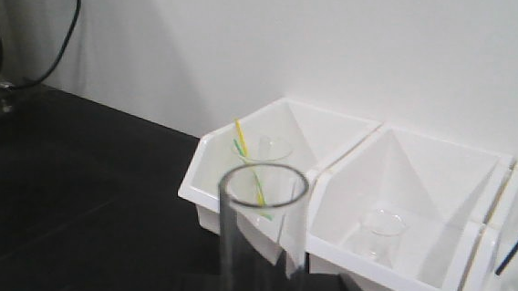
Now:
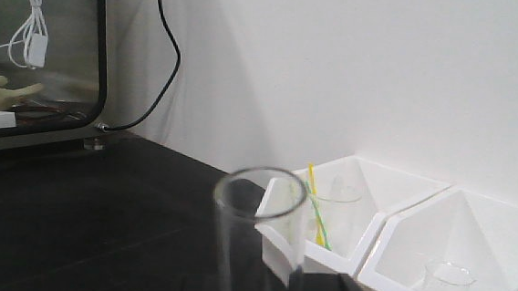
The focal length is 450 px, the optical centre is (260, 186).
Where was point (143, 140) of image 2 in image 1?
[57, 91]
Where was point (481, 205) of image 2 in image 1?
[412, 143]
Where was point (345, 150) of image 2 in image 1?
[274, 94]
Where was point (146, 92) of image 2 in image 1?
[50, 36]
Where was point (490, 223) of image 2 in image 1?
[421, 159]
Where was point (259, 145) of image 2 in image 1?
[184, 92]
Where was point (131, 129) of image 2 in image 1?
[41, 82]
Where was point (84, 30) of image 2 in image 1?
out of view
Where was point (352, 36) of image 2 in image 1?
out of view
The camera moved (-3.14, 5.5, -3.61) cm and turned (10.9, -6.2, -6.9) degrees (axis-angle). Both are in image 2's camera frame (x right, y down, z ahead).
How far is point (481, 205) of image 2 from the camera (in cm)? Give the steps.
Match in image 1: (412, 143)
Lens distortion: small
Without the rotation = (412, 143) rotated by (-10.9, 6.2, 6.9) degrees = (468, 251)
Shift in y = 251 - 205 = 46 px
Pixels from centre = 251 - 186 = 65 px
Depth = (focal length × move down - pixels from centre × move ahead) / shift = (450 × 5.5 - 65 × (-3.61)) / 46 = (2475 - (-234.65)) / 46 = 2709.65 / 46 = 58.9 cm
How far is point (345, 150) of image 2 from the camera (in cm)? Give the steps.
Match in image 1: (274, 94)
Lens distortion: small
Without the rotation = (274, 94) rotated by (-10.9, 6.2, 6.9) degrees = (328, 185)
Shift in y = 185 - 150 = 35 px
Pixels from centre = 185 - 186 = -1 px
Depth = (focal length × move down - pixels from centre × move ahead) / shift = (450 × 5.5 - (-1) × (-3.61)) / 35 = (2475 - 3.61) / 35 = 2471.39 / 35 = 70.6 cm
